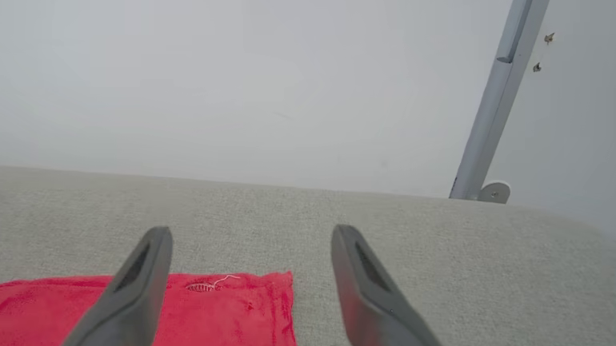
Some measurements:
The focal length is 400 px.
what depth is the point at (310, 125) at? The distance between the lens and the point at (310, 125) is 56.6 centimeters.
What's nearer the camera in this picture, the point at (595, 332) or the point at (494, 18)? Of the point at (595, 332) and the point at (494, 18), nearest the camera position is the point at (595, 332).
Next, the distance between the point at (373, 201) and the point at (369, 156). Going straight from the point at (373, 201) to the point at (369, 156) covers 19.7 centimeters.
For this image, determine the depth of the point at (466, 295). The camera is separated from the point at (466, 295) by 31.8 centimeters.
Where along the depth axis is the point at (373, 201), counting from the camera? The camera depth at the point at (373, 201) is 40.7 centimeters.
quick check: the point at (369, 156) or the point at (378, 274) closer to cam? When the point at (369, 156) and the point at (378, 274) are compared by distance to the camera, the closer is the point at (378, 274).
